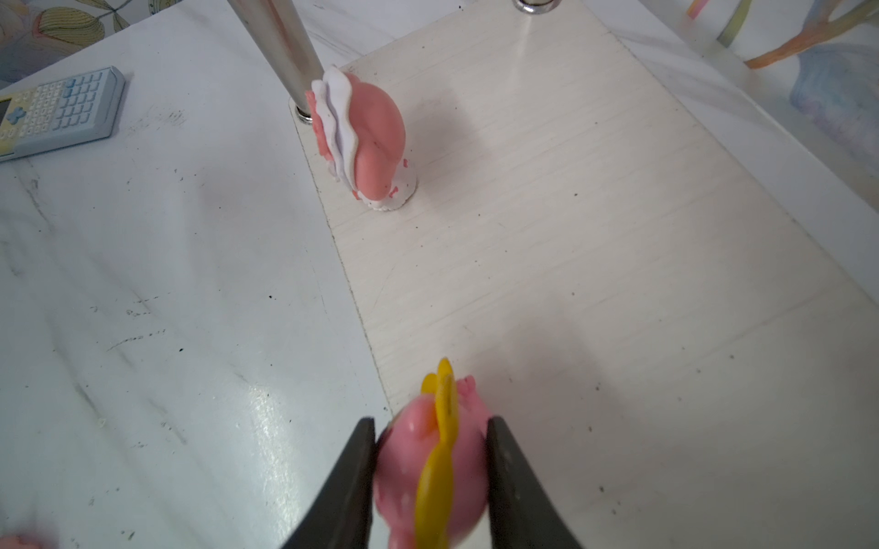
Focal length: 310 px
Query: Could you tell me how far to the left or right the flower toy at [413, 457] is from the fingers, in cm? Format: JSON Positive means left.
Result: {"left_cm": 0.4}
